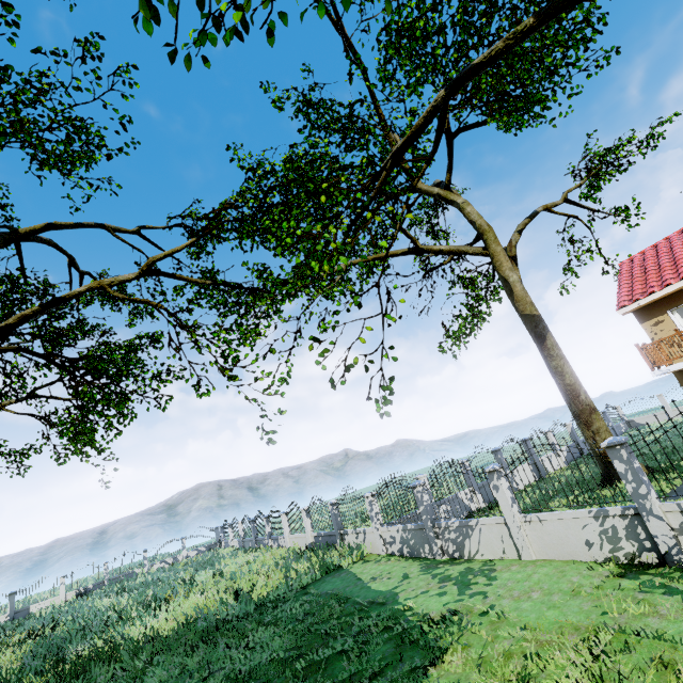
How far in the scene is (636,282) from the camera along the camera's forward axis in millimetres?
15750

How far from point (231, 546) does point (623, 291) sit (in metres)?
34.5

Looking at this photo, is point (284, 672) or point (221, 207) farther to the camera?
point (221, 207)

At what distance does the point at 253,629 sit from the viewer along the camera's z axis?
365 inches

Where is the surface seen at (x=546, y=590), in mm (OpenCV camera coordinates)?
(4129, 5008, 6863)

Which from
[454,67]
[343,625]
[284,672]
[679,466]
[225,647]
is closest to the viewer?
[284,672]

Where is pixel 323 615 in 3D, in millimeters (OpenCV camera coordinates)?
(-463, 7195, 8977)

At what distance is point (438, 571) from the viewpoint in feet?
32.4

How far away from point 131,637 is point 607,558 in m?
14.1

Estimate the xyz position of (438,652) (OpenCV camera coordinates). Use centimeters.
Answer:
(160, 516, 566)

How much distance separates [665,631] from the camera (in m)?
4.76

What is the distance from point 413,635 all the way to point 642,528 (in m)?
5.19

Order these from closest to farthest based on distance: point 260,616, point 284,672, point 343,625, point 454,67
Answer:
point 284,672, point 343,625, point 260,616, point 454,67

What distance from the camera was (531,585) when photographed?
7.28 meters

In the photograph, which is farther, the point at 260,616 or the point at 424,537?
the point at 424,537

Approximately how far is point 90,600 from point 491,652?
29042 millimetres

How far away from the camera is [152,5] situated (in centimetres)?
349

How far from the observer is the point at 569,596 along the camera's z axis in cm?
641

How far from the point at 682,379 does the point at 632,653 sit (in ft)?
45.7

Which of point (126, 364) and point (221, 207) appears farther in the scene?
point (126, 364)

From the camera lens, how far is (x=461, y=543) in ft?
35.1

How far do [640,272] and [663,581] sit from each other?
610 inches

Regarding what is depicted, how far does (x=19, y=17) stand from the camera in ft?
29.3
